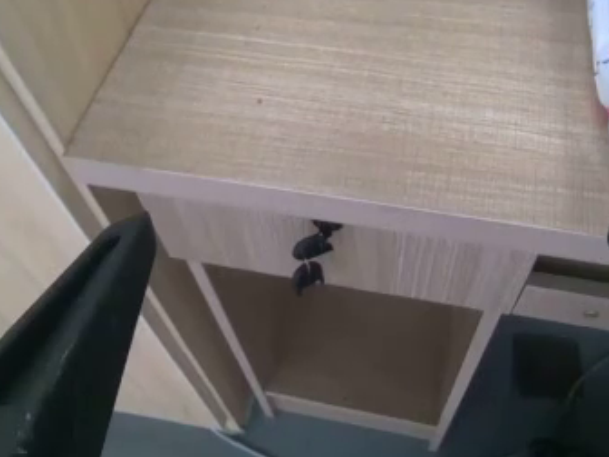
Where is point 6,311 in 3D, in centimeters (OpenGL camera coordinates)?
(-30.5, -8.5, -61.4)

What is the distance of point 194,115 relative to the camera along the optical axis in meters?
0.389

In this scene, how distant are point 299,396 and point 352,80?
0.561 meters

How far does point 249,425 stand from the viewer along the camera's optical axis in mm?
945

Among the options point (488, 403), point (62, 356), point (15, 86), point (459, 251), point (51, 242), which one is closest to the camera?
point (62, 356)

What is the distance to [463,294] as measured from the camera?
17.36 inches

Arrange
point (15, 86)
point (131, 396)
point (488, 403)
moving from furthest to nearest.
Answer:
point (488, 403)
point (131, 396)
point (15, 86)

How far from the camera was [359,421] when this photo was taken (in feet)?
2.907

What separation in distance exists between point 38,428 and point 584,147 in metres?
0.353

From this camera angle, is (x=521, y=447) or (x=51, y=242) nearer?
(x=51, y=242)

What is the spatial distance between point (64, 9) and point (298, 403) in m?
0.651

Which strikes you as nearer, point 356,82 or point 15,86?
point 15,86

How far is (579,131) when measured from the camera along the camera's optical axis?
0.363 meters

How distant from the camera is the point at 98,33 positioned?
0.398 metres

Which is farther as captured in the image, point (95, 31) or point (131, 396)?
point (131, 396)

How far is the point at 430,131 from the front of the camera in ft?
1.215

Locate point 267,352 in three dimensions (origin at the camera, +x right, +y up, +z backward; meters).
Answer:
(-0.051, -0.172, -0.818)

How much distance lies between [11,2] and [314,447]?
77.7 centimetres

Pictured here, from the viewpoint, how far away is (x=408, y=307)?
3.012 feet

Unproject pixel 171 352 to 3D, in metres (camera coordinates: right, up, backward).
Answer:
(-0.139, -0.131, -0.622)

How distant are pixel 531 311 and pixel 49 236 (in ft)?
1.204

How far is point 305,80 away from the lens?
1.316 feet

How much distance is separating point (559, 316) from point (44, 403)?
0.433 metres
